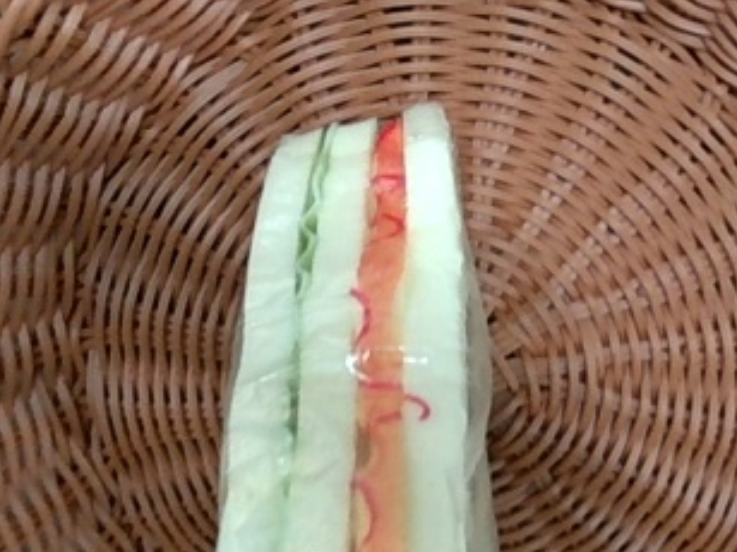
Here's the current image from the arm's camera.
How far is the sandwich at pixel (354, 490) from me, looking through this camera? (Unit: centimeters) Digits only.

17.6

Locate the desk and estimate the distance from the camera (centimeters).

Not in this picture

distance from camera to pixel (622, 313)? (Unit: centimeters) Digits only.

25.4

